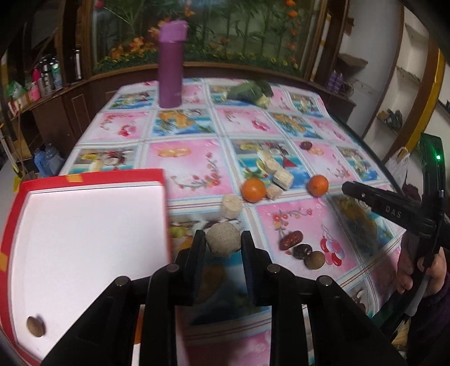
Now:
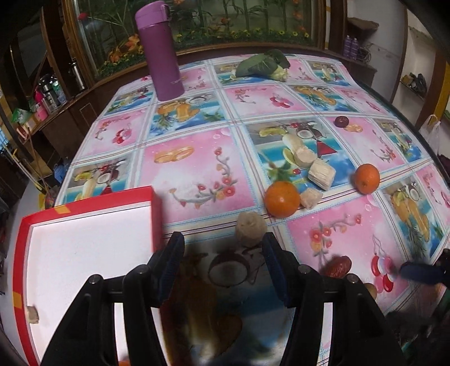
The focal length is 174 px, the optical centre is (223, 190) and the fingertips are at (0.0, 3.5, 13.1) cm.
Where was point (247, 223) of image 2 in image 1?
[230, 201]
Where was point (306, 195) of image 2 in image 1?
[271, 189]
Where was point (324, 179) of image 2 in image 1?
[284, 181]
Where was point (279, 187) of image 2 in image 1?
[253, 180]
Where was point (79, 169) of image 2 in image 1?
[85, 150]
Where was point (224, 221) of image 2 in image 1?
[211, 201]
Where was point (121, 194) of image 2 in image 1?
[136, 173]
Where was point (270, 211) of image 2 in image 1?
[245, 197]
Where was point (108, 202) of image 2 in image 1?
[122, 177]
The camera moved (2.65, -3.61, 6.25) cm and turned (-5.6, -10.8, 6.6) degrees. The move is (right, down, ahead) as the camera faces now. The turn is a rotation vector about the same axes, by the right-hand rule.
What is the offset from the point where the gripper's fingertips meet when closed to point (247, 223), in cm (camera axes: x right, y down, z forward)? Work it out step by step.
Match in image 1: (230, 201)
Lens distortion: small
Without the rotation = (230, 201) rotated by (5.6, 10.8, -6.6) degrees = (264, 181)
Disparity in y = 181 − 223 = -42 px
Pixels from centre = 181 − 190 = -9 px
Depth = (focal length × move down − pixels from centre × move ahead) / disparity = (174 × (-3.61) − (-9) × 6.25) / (-42) = (-628.14 − (-56.25)) / (-42) = -571.89 / (-42) = 13.6 cm
Right of the camera = (x − centre x) × depth / focal length = (247 − 223) × 13.6 / 174 = 1.9 cm
Down from the camera = (y − centre y) × depth / focal length = (223 − 190) × 13.6 / 174 = 2.6 cm
From the fingertips = (right, down, depth) − fingertips = (1.9, 2.6, 13.6) − (0.0, 3.5, 13.1) = (1.9, -0.9, 0.5) cm
Between the fingers? maybe
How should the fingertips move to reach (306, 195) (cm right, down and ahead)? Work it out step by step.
Match in image 1: (271, 189)
Lens distortion: small
Without the rotation = (271, 189) rotated by (5.6, 10.8, -6.6) degrees = (308, 163)
Disparity in y = 163 − 195 = -32 px
Pixels from centre = 163 − 190 = -27 px
Depth = (focal length × move down − pixels from centre × move ahead) / disparity = (174 × (-3.61) − (-27) × 6.25) / (-32) = (-628.14 − (-168.75)) / (-32) = -459.39 / (-32) = 14.4 cm
Right of the camera ≈ 7.6 cm
Down from the camera ≈ 0.4 cm
From the fingertips = (right, down, depth) − fingertips = (7.6, 0.4, 14.4) − (0.0, 3.5, 13.1) = (7.6, -3.1, 1.3) cm
Between the fingers? no
